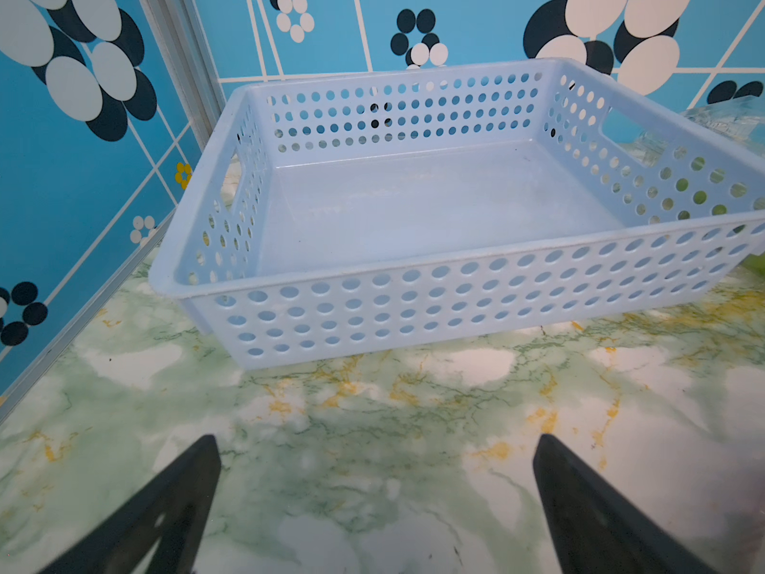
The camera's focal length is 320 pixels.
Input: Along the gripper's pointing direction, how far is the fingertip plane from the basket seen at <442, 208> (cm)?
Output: 23.8 centimeters
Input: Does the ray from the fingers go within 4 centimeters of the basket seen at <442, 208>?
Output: no
